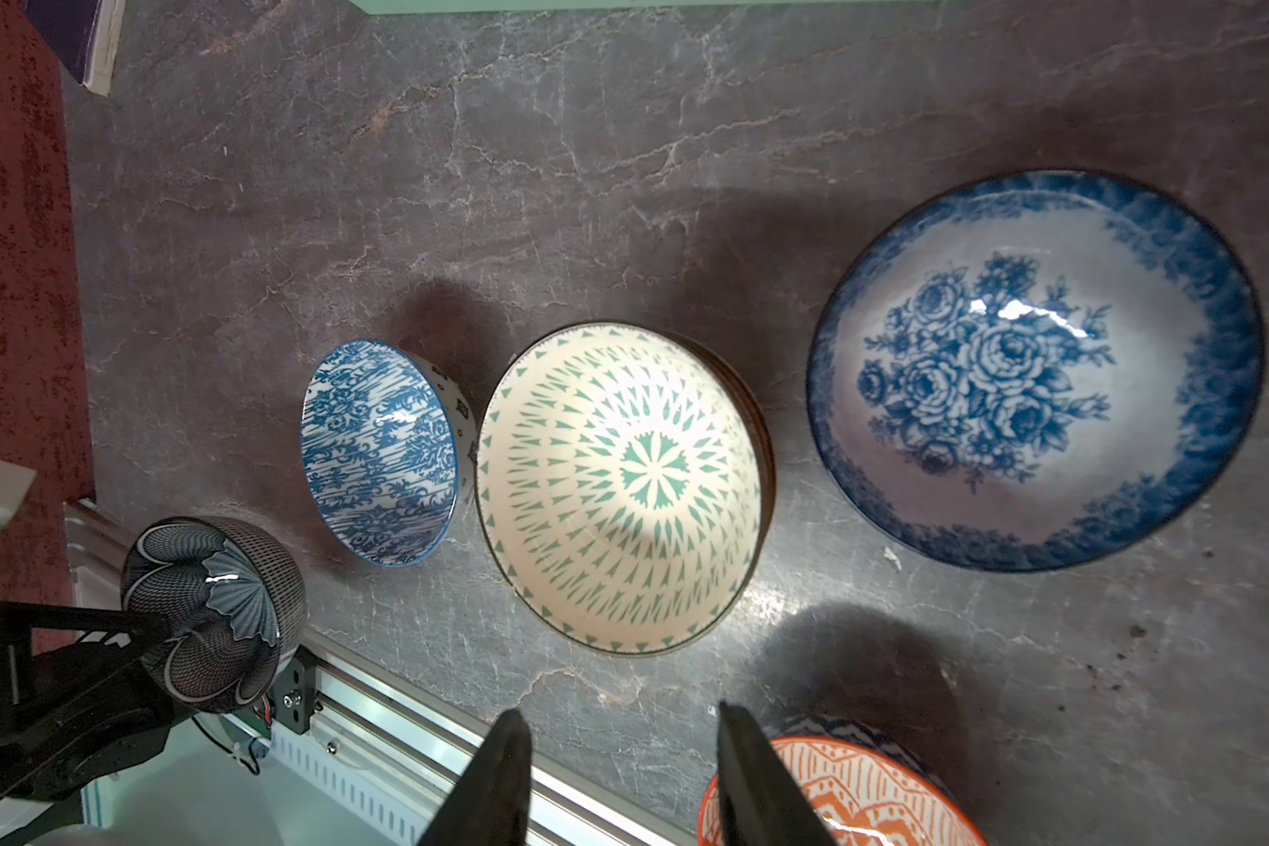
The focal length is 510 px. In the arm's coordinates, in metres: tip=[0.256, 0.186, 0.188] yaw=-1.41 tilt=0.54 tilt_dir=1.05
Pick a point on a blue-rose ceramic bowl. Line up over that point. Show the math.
Blue-rose ceramic bowl: at (1033, 371)
Going straight down, the gripper lands at: (729, 574)
Error right in the image ≈ 0.098 m
Error up in the image ≈ 0.064 m
Image right, in the arm's axes = (cos(yaw), sin(yaw)) = (cos(-1.41), sin(-1.41)) = (0.160, -0.987)
Image up, in the arm's axes = (-sin(yaw), cos(yaw)) = (0.987, 0.160)
Move = error right × image right + error up × image up = 0.098 × (0.160, -0.987) + 0.064 × (0.987, 0.160) = (0.079, -0.086) m
New position = tip + move = (0.256, 0.186) + (0.079, -0.086) = (0.335, 0.100) m
Length of the move = √(0.079² + (-0.086)²) = 0.117 m
Lined up already (within 0.02 m)? 0.117 ≥ 0.02, so no
